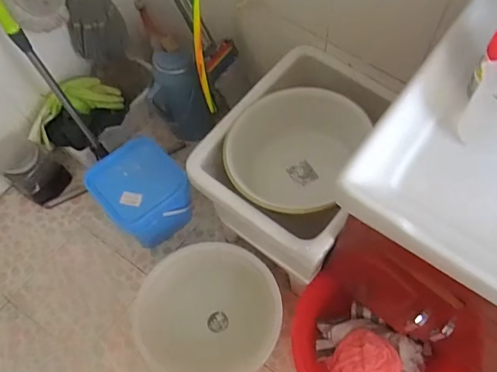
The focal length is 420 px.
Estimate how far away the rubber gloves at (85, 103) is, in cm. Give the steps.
Edge pixels: (29, 139), (117, 88)
Real size ≈ 33.6 cm
Size in the image = √((117 − 29)² + (139 − 88)²) = 102 px
Distance = focal length × real size / size in the image = 420 × 33.6 / 102 = 138.4 cm
